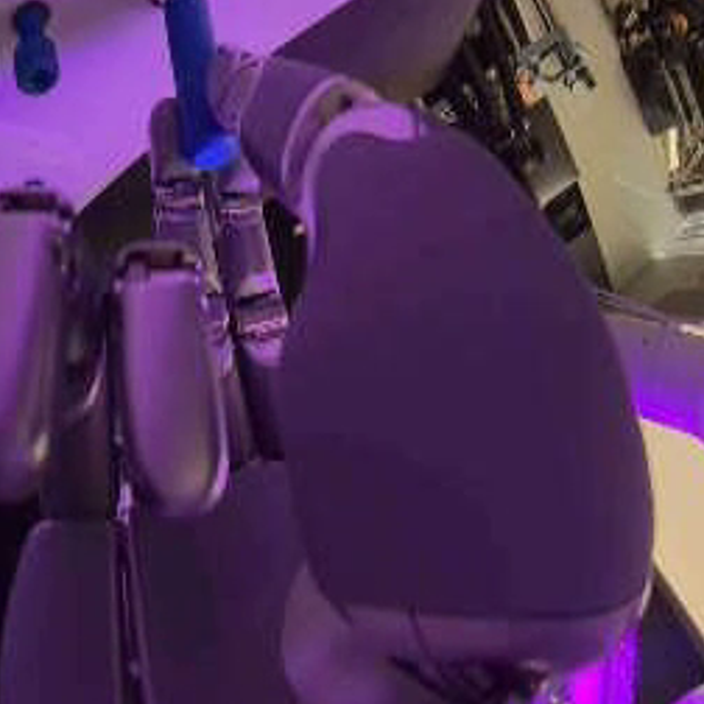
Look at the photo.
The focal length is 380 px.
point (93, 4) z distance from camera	8 cm.
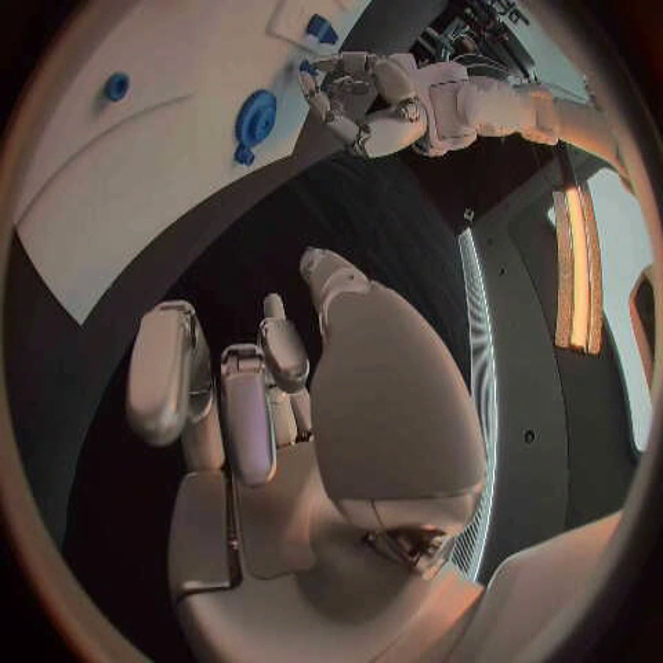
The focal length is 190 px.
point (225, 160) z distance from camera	17 cm.
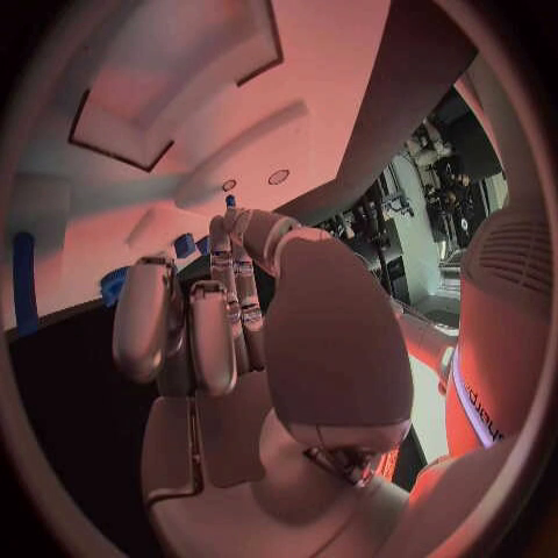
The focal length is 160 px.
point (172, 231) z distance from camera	14 cm.
